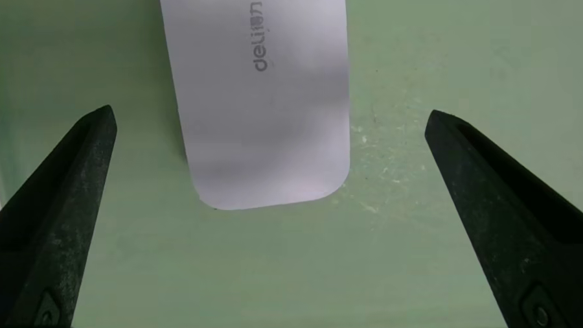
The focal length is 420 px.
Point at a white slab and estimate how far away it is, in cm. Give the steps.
Pixel: (260, 83)
Endpoints: (169, 57), (347, 44)
Size in the image = √((347 − 169)² + (57 − 44)²) = 178 px
True size ≈ 6.0 cm
Depth = focal length × true size ÷ size in the image = 420 × 6.0 ÷ 178 = 14.2 cm
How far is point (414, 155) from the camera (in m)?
0.186
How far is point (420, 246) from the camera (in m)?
0.199
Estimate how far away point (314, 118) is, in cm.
14.9
